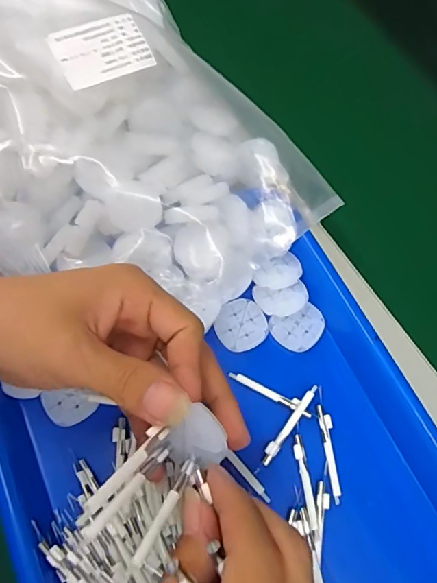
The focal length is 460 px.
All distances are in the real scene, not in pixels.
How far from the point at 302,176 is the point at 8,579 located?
32.7cm

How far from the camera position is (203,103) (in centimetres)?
34.8

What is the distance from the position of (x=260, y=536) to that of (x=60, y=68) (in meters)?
0.28

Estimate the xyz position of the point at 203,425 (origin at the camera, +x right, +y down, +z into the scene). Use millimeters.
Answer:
(-7, 58, 200)

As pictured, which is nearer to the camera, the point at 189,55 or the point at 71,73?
the point at 71,73

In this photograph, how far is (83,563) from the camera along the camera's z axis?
0.26m

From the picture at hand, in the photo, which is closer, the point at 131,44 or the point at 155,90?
the point at 131,44

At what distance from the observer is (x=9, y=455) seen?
287 mm

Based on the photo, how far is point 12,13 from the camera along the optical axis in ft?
0.96

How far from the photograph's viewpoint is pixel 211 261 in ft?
0.96

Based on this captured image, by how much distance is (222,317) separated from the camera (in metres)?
0.32

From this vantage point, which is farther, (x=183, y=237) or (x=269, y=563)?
(x=183, y=237)

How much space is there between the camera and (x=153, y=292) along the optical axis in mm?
226

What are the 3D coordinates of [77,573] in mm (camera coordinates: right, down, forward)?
(-76, 151, 248)

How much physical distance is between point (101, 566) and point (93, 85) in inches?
11.13

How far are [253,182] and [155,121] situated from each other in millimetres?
83

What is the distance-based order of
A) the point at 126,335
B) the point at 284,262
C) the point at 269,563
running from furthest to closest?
the point at 284,262, the point at 126,335, the point at 269,563

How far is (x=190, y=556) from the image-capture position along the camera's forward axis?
0.584ft

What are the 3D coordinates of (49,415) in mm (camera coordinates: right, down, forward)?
(-108, 79, 296)

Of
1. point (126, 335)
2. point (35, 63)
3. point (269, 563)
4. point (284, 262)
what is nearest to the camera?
point (269, 563)

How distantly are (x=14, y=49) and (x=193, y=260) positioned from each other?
16.8 cm

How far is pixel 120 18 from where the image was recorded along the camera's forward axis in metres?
0.30
